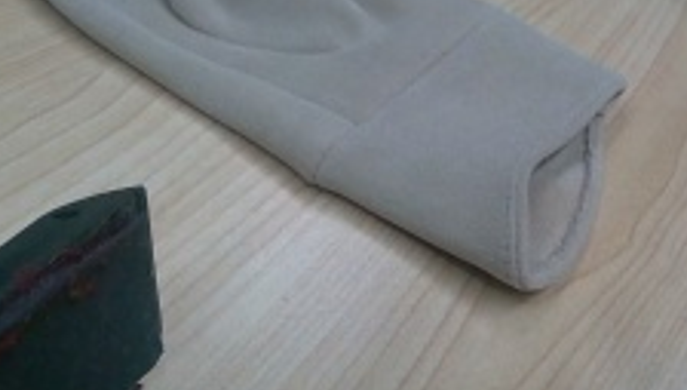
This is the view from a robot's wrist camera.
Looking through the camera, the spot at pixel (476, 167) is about 6 inches away.
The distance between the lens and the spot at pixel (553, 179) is 6 inches.
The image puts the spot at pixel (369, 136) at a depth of 7 inches.
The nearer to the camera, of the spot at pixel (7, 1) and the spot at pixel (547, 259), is the spot at pixel (547, 259).
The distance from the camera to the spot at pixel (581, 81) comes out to 7 inches.
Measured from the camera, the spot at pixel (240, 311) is 6 inches away.
